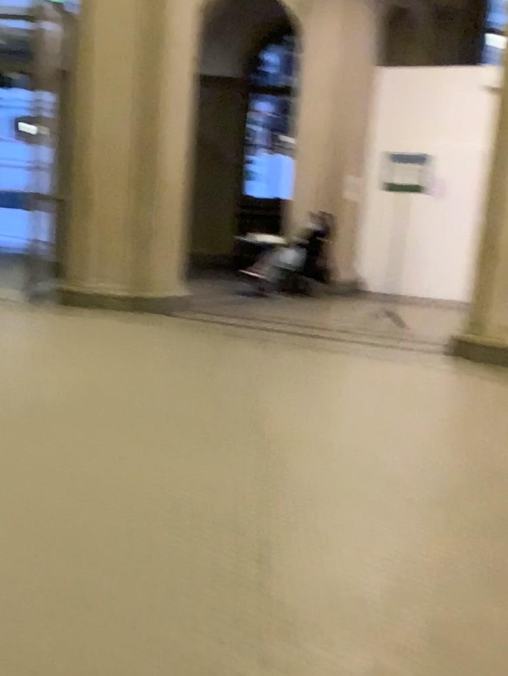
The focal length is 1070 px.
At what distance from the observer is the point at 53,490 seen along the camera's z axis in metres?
4.63

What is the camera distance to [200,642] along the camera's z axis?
10.5 feet

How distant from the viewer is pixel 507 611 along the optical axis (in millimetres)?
3644

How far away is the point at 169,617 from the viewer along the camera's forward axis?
3.37 m

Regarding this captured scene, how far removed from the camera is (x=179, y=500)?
463 cm

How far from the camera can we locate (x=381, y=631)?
337 centimetres

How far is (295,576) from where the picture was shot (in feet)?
12.5

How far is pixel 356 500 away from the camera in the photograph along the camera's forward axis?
15.8ft
